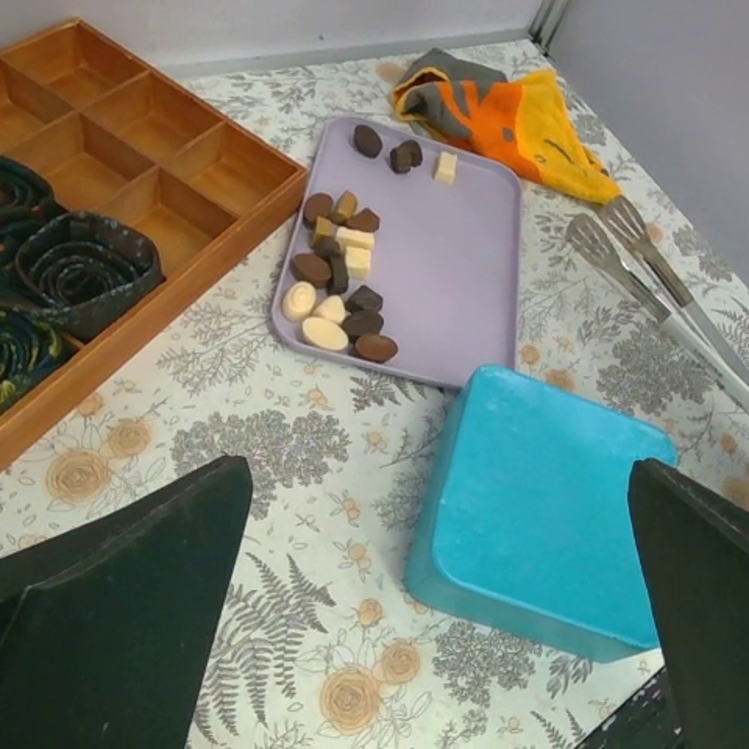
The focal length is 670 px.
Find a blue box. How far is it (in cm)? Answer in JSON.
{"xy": [521, 562], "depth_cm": 45.9}
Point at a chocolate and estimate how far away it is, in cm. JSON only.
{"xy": [365, 136], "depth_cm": 69.4}
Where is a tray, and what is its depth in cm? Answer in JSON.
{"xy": [145, 159], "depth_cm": 55.0}
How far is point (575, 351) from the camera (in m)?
0.661
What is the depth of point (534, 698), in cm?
47.8
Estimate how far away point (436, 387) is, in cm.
58.5
